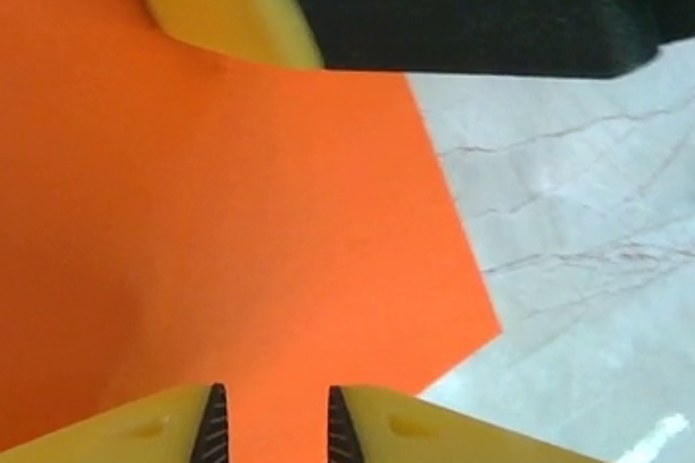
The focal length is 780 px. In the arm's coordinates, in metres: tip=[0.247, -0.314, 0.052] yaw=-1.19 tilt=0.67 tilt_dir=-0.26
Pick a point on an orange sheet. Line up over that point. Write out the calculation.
Orange sheet: at (80, 215)
Where the gripper would land: (184, 365)
Gap right in the picture ≈ -0.016 m
Gap up in the picture ≈ 0.025 m
Picture right, in the arm's axes = (cos(yaw), sin(yaw)) = (cos(-1.19), sin(-1.19)) = (0.372, -0.928)
Picture up, in the arm's axes = (-sin(yaw), cos(yaw)) = (0.928, 0.372)
Move = gap right × picture right + gap up × picture up = -0.016 × (0.372, -0.928) + 0.025 × (0.928, 0.372) = (0.017, 0.024) m
Target = tip + move = (0.247, -0.314) + (0.017, 0.024) = (0.264, -0.290) m
Length of the move = √(0.017² + 0.024²) = 0.029 m
Already lined up (within 0.02 m)? 0.029 ≥ 0.02, so no
